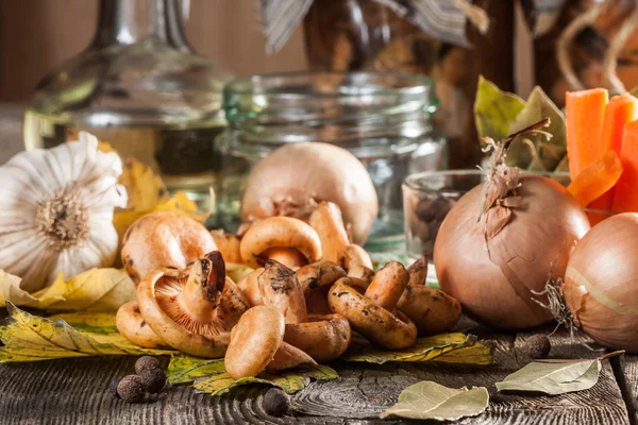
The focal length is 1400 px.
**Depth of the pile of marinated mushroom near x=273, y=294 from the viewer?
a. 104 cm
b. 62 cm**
b

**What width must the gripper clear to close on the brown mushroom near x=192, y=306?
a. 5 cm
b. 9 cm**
a

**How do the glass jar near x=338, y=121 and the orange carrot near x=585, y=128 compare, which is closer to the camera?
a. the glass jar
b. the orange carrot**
b

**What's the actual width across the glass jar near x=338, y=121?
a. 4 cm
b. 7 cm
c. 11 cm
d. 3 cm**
c

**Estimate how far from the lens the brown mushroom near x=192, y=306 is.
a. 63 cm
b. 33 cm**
a

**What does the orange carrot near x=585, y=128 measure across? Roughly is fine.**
2 cm.

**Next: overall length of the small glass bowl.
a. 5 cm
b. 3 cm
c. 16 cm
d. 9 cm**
d

